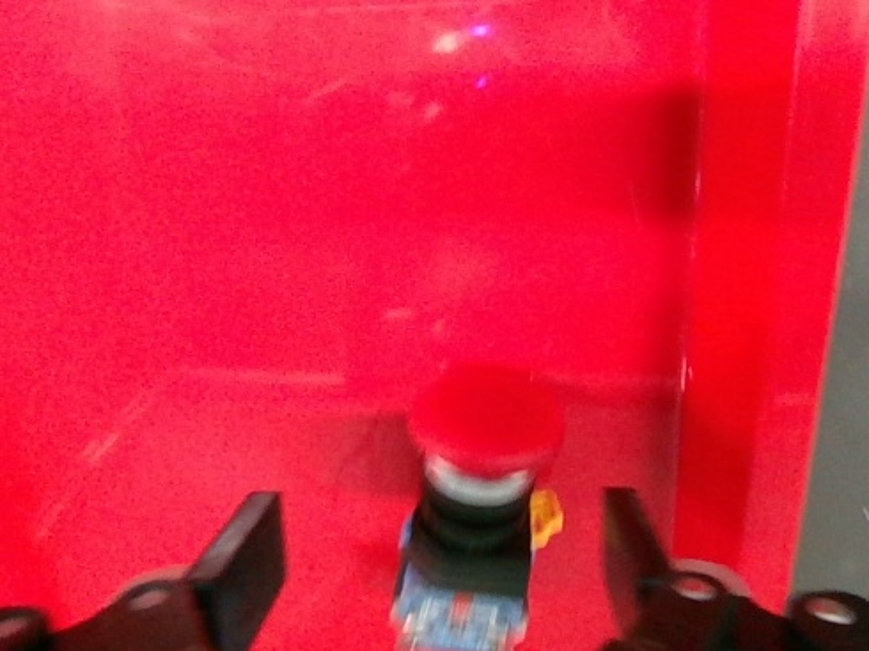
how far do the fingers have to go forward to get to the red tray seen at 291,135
9 millimetres
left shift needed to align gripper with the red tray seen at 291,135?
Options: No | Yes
Yes
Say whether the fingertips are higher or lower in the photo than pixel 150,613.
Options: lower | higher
higher
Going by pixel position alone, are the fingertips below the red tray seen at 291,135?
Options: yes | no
yes
